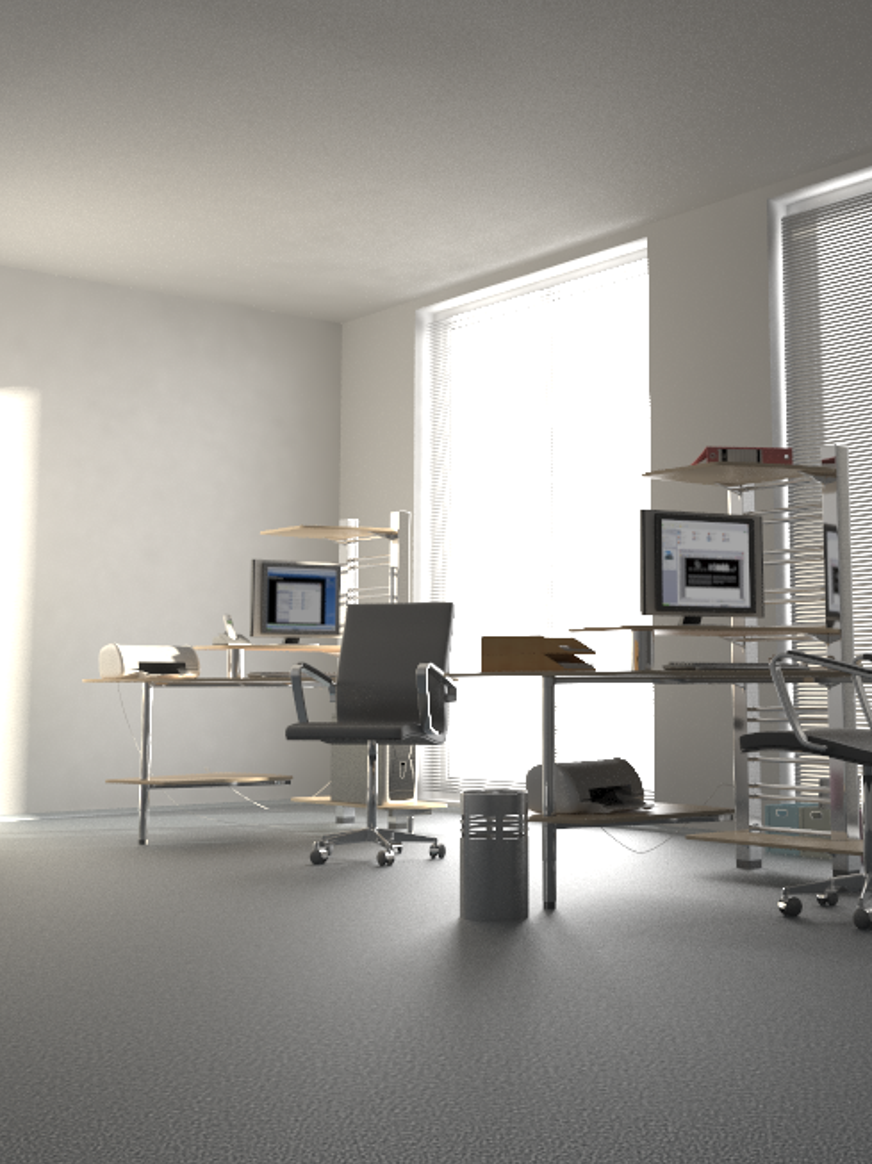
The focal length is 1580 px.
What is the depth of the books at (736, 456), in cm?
587.4
